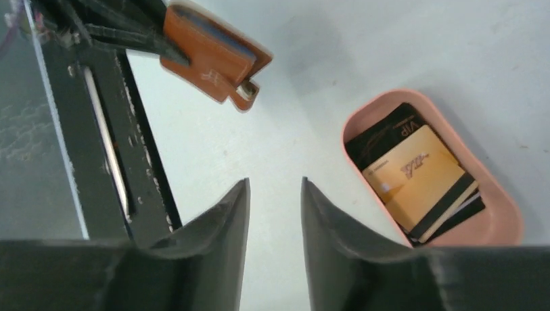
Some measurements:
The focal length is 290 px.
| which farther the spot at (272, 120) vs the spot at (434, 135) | spot at (272, 120) |
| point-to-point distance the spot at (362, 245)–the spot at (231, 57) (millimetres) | 180 |
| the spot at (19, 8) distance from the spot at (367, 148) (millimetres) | 594 |
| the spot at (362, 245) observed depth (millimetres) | 71 |
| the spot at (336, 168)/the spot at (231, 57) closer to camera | spot at (231, 57) |
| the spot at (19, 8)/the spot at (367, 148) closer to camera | spot at (367, 148) |
